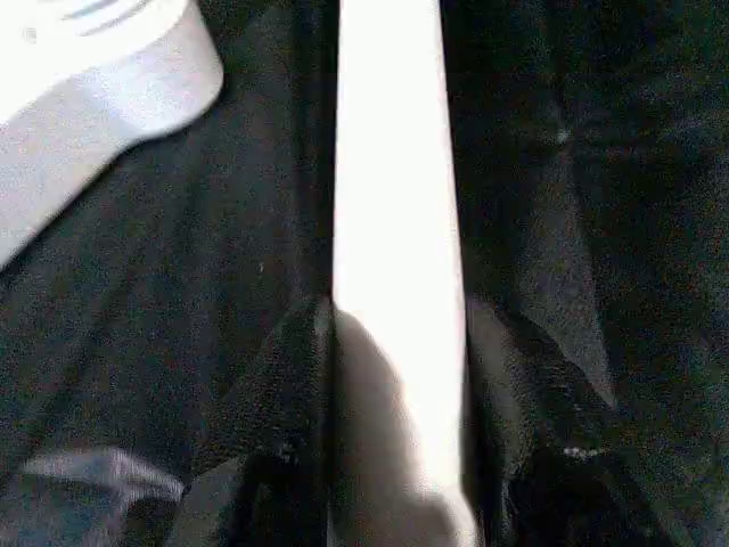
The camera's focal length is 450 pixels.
- Which of the point at (448, 246) and the point at (424, 486) is at the front, depth-wise?
- the point at (424, 486)
- please estimate depth for the leg at pixel (393, 228)
(Unit: centimeters) Roughly is fine.
- 11 centimetres
- Please report the distance between the lens and the point at (80, 42). (Unit: centimeters) Roughly is fine.
- 17 centimetres
